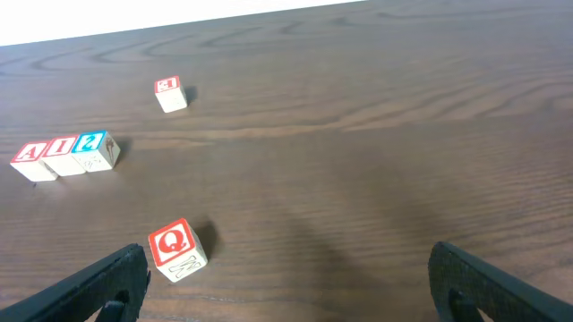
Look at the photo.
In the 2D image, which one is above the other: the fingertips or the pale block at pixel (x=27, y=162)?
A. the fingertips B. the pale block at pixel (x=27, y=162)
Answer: B. the pale block at pixel (x=27, y=162)
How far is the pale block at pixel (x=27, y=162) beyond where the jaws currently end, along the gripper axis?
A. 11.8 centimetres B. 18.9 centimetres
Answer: B. 18.9 centimetres
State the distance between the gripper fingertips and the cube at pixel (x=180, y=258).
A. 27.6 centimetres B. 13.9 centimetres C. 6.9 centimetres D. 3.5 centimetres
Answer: B. 13.9 centimetres
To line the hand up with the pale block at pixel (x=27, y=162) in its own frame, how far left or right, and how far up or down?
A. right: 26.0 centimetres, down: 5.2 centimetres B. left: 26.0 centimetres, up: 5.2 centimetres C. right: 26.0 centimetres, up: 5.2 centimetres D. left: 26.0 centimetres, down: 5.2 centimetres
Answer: D. left: 26.0 centimetres, down: 5.2 centimetres
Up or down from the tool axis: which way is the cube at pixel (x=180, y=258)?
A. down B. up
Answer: A. down
